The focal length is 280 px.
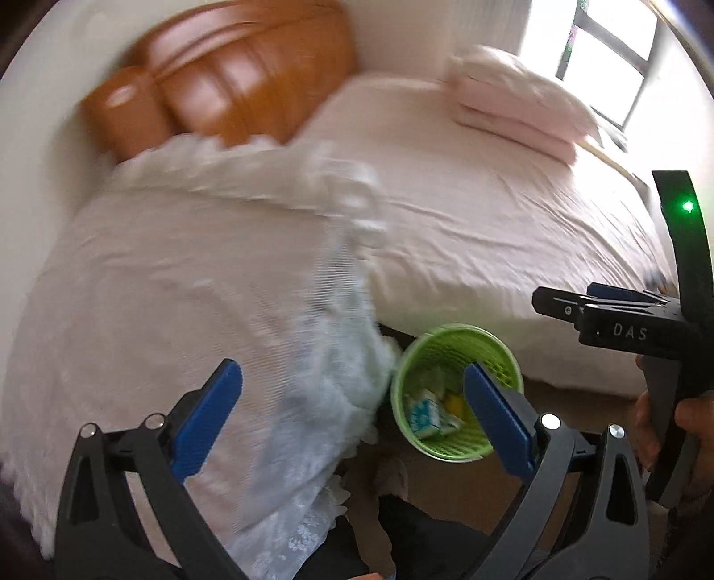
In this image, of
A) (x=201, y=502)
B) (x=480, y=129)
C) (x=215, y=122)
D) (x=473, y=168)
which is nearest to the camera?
(x=201, y=502)

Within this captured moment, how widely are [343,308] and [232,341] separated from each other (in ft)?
0.418

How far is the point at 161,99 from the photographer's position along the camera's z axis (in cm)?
36.4

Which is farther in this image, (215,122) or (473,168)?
(473,168)

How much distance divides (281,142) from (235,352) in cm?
83.7

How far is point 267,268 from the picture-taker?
9.10 inches

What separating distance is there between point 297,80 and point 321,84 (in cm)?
23.0

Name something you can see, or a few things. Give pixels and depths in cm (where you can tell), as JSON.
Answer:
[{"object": "pale pink sheet", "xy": [469, 214], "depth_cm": 69.6}, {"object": "window", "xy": [612, 54]}, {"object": "green mesh waste basket", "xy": [451, 353]}, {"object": "orange wooden headboard", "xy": [232, 76], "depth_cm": 50.2}, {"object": "white lace cloth", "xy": [188, 286]}]

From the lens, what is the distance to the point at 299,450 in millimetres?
268

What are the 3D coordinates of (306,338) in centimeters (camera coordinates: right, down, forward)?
(-3.8, 3.9, 22.4)

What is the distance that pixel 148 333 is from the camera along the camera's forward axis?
204 millimetres

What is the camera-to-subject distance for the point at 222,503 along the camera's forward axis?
142 mm

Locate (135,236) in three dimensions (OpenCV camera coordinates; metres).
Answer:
(-0.270, -0.068, 0.261)

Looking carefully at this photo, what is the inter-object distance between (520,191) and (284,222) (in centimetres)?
86.1

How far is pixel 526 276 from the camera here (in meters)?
0.599

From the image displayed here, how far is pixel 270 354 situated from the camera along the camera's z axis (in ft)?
0.646

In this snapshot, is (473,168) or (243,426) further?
(473,168)

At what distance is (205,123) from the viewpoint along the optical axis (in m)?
0.476
